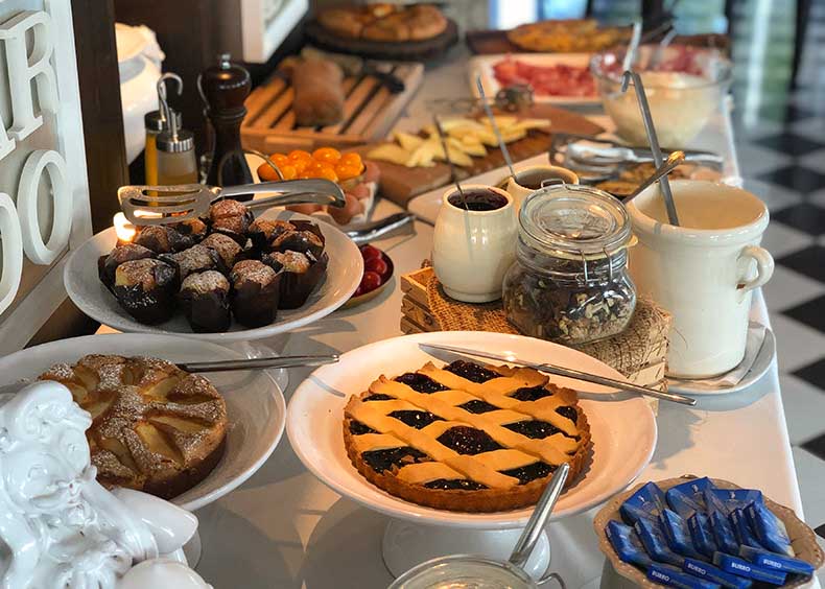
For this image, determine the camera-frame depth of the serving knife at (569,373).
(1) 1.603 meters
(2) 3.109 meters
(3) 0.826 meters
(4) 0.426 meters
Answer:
1
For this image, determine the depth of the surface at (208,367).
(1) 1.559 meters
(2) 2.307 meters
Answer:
1
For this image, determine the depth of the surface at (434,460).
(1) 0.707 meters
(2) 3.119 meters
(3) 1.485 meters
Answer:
3
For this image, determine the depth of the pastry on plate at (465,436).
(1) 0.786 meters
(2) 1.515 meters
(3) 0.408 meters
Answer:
2
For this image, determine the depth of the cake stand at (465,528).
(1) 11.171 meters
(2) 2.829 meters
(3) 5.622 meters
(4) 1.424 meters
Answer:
4
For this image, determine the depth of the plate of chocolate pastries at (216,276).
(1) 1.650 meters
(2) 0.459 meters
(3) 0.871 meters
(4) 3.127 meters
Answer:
1
